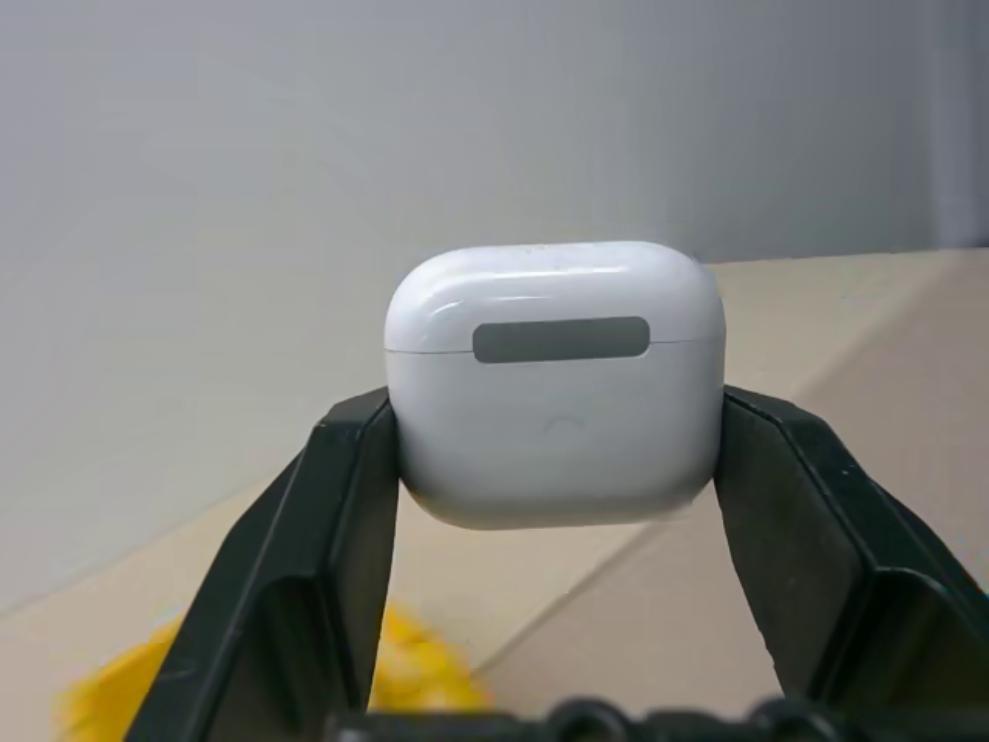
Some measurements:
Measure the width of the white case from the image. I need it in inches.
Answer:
1.8 inches
